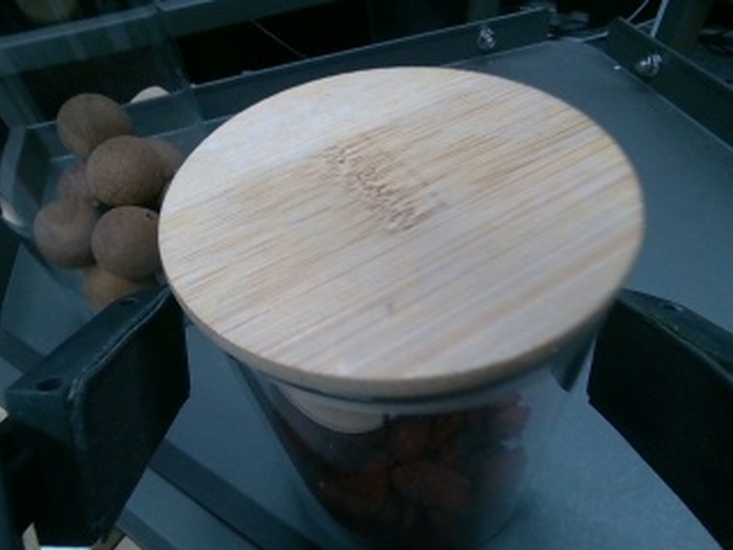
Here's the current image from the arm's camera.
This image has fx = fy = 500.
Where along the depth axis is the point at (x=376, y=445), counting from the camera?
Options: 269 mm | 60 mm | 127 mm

60 mm

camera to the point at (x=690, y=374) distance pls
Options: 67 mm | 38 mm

67 mm

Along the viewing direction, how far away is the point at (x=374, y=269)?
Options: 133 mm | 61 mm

61 mm

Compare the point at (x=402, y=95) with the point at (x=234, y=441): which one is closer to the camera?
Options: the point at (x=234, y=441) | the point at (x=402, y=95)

the point at (x=402, y=95)

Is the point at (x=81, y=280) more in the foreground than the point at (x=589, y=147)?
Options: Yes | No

No

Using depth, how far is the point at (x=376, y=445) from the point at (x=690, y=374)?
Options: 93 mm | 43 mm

43 mm

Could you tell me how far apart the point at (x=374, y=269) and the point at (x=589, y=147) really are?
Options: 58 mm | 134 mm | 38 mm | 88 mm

38 mm

